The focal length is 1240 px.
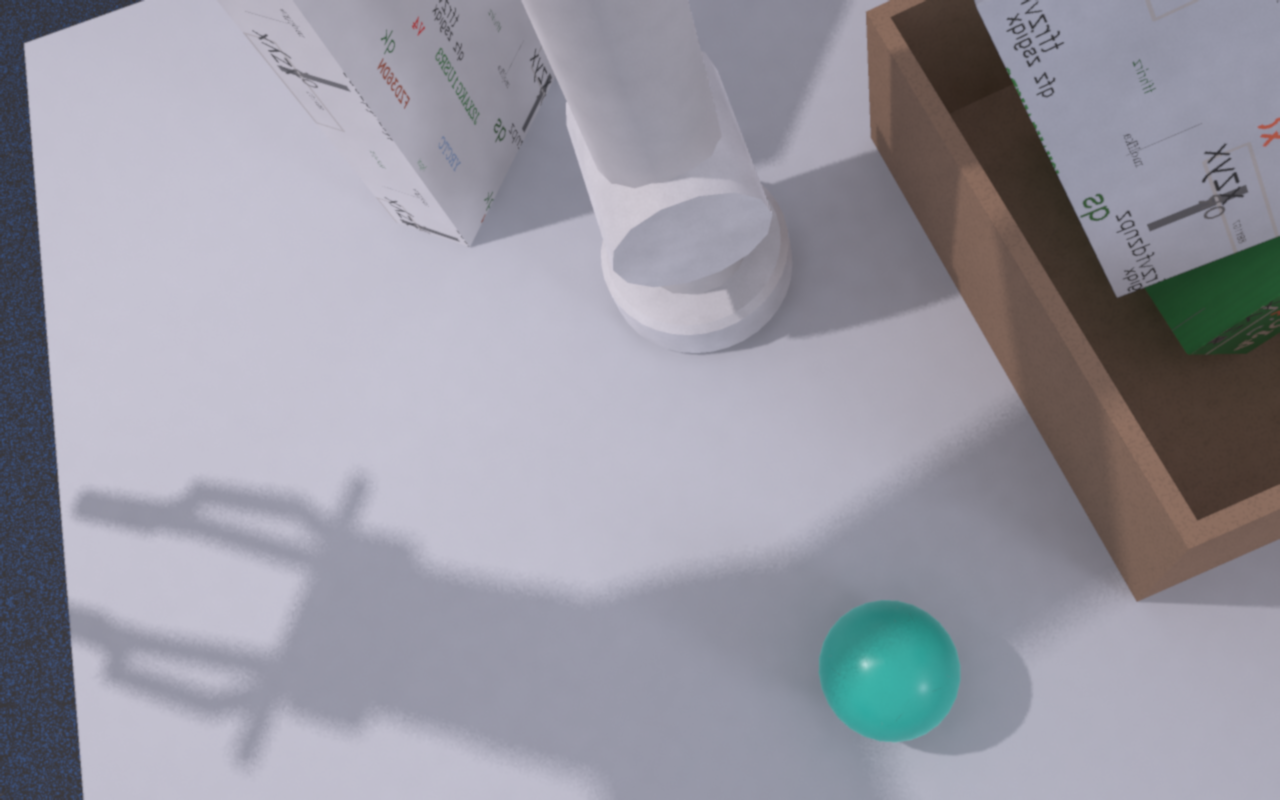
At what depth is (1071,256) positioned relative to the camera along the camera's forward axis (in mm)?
680

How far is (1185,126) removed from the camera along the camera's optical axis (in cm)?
50.3

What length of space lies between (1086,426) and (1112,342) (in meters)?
0.11

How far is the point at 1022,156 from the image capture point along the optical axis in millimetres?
706

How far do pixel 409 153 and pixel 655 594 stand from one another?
0.883 feet

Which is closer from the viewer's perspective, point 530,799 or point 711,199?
point 711,199

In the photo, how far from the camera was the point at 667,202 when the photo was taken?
0.56 meters

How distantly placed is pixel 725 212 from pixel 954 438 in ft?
0.61

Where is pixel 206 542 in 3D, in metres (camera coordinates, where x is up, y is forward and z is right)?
(-0.083, 0.727, -0.253)

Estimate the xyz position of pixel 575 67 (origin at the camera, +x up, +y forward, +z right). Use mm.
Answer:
(130, 488, -25)

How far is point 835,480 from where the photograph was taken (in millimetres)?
667

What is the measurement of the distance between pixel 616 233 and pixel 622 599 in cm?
20.4

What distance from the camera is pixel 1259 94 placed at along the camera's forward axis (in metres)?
0.49

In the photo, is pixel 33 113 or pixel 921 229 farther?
pixel 33 113

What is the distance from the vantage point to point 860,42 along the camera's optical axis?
75.4 cm

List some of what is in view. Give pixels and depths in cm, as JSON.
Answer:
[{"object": "ball", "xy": [889, 671], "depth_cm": 56.5}]

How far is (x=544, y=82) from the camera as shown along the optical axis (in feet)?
2.55

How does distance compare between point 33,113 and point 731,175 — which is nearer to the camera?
point 731,175
